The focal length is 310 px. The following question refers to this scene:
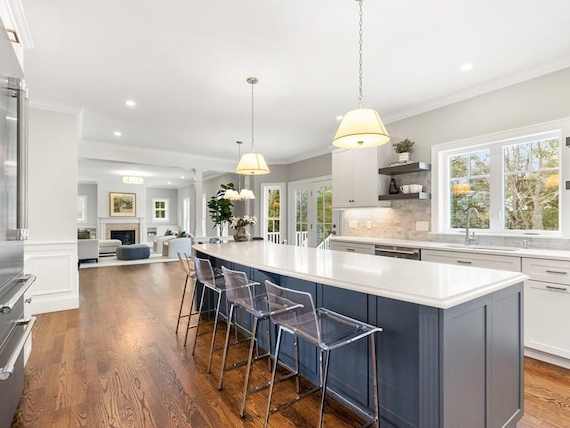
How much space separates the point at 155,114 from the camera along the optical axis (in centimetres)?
440

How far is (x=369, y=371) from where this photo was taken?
1.75m

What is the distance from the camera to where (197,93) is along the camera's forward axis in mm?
3682

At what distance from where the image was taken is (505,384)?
1660 mm

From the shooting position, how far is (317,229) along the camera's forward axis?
680 cm

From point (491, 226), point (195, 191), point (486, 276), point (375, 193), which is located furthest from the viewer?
point (195, 191)

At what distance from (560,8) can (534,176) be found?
162cm

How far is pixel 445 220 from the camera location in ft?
13.1

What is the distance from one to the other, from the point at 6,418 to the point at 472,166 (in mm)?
4561

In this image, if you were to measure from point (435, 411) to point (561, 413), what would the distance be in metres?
1.29

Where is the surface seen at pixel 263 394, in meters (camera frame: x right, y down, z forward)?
(-0.14, 1.23, 2.11)

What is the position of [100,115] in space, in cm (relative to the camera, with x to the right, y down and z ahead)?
(-263, -140, 438)

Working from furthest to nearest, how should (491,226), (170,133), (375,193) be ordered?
1. (170,133)
2. (375,193)
3. (491,226)

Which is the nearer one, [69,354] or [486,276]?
[486,276]

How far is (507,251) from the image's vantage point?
2872 millimetres

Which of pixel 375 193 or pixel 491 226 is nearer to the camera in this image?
pixel 491 226

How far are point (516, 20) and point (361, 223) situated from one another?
10.4ft

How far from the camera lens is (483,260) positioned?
9.62ft

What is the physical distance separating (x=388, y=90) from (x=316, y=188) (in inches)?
136

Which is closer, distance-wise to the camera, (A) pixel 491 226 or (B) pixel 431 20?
(B) pixel 431 20

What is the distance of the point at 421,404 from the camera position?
1.38 metres

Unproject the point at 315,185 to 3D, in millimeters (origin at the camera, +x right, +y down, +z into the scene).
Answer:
(676, -633, 6960)

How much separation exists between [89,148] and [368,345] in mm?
6193
